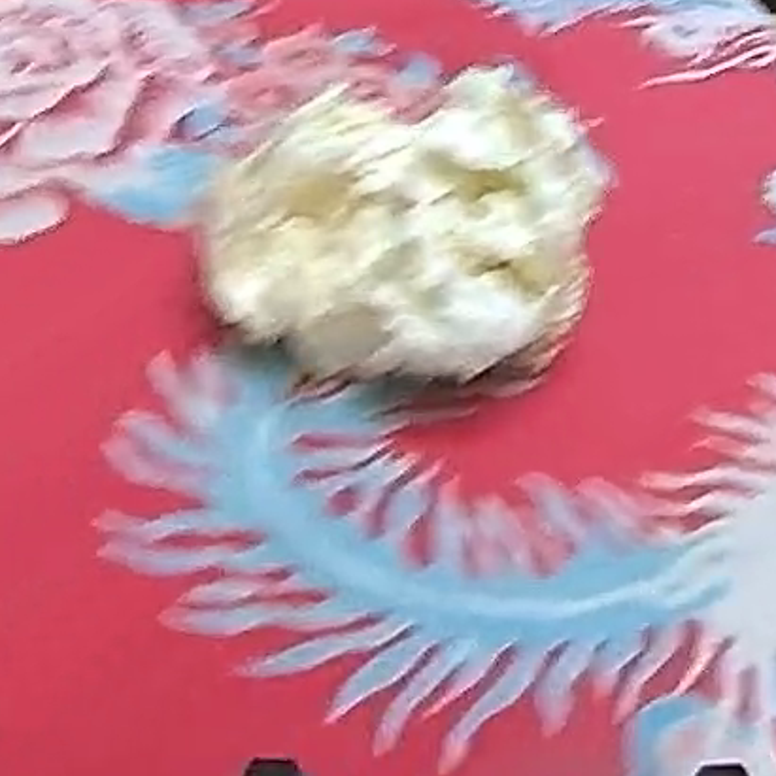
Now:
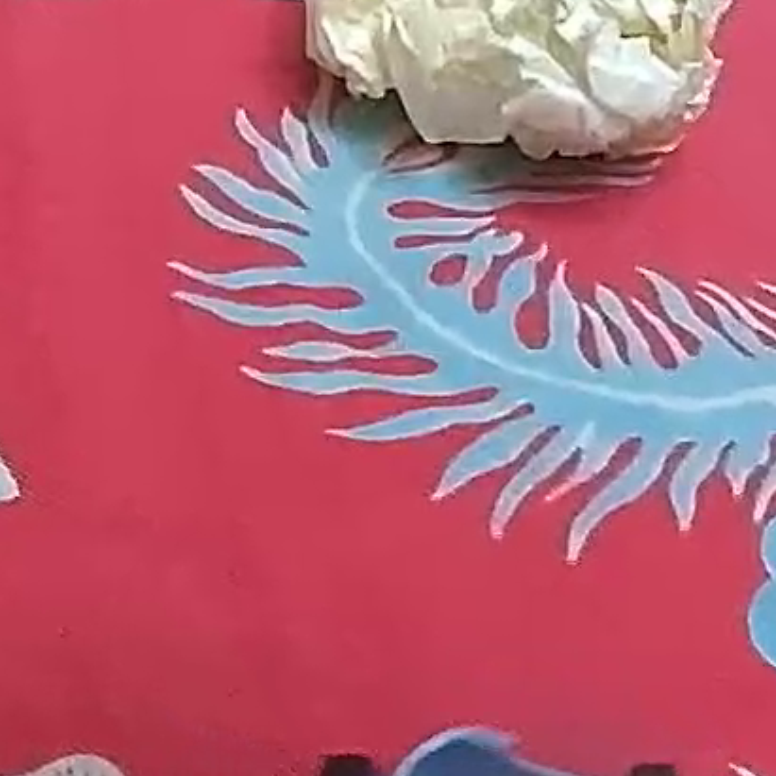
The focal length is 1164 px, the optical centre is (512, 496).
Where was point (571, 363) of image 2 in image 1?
[453, 580]
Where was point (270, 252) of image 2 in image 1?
[181, 499]
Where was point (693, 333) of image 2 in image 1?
[570, 536]
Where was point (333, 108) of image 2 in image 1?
[239, 347]
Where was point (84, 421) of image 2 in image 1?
[31, 670]
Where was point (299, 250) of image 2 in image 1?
[207, 495]
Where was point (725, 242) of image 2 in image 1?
[606, 438]
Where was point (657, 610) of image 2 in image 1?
out of view
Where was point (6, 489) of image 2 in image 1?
out of view
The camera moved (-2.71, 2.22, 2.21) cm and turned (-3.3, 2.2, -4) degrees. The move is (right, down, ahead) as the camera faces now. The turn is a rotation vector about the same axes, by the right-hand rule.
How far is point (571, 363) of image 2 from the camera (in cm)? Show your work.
In image 1: (453, 580)
Lens distortion: small
With the camera's turn undone = (453, 580) rotated by (3.3, -2.2, 4) degrees = (405, 507)
Shift in x = 405 - 571 = -166 px
Pixels from centre = 405 - 512 = -107 px
Depth = (focal length · move right - pixels from centre · move ahead) / shift = (1164 · (-2.71) - (-107) · 2.21) / (-166) = (-3154.44 - (-236.47)) / (-166) = -2917.97 / (-166) = 17.6 cm
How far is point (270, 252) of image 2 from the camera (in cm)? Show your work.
In image 1: (181, 499)
Lens distortion: too large to triangulate
Depth by eye ≈ 17.2 cm
